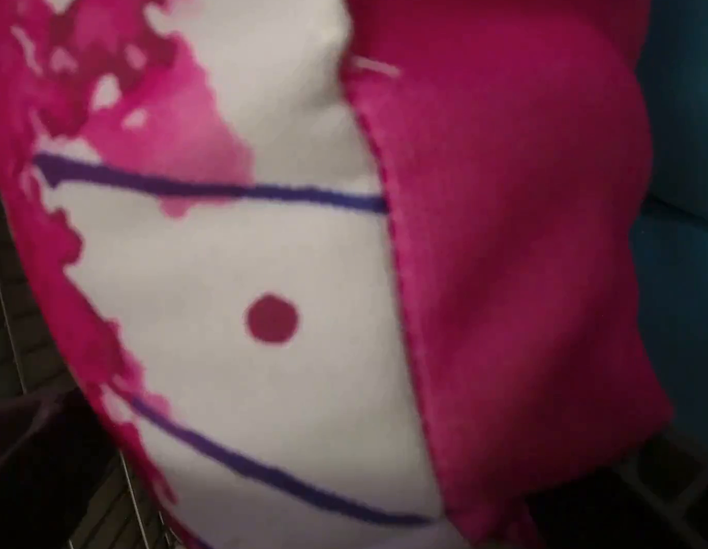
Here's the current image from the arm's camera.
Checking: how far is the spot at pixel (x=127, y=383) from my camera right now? 0.061 m
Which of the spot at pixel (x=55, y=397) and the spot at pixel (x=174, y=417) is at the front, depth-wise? The spot at pixel (x=174, y=417)
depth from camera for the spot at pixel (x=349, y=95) 0.044 m
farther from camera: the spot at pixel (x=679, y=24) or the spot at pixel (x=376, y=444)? The spot at pixel (x=679, y=24)
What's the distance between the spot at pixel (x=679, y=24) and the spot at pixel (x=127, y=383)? 0.141 m
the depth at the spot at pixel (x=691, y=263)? 0.146 m
